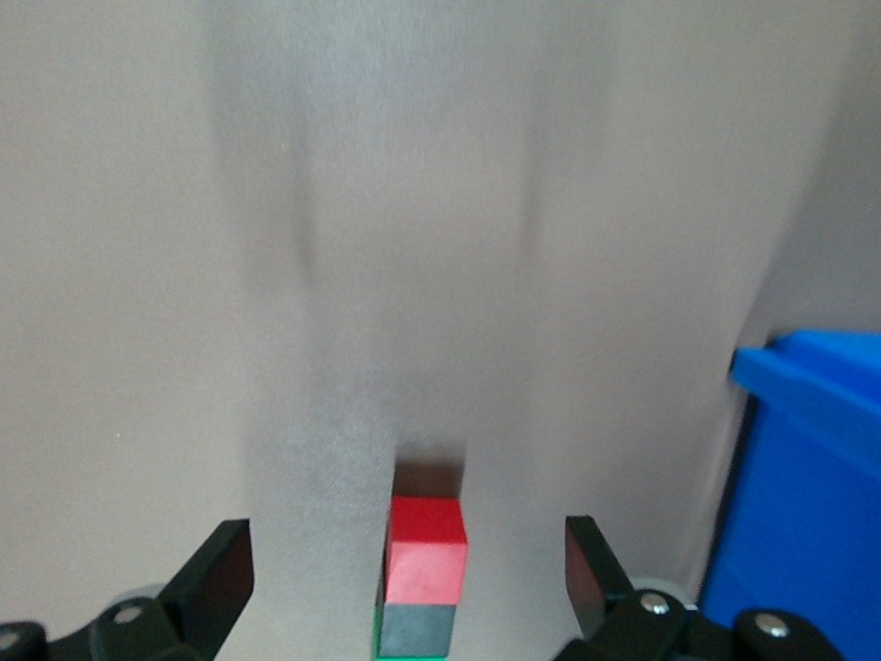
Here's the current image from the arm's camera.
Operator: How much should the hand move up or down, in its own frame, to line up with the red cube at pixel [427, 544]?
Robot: 1.7 inches down
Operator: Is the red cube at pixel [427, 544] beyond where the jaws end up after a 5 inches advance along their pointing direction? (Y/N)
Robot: N
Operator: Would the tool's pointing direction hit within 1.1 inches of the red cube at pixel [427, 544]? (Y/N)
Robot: N
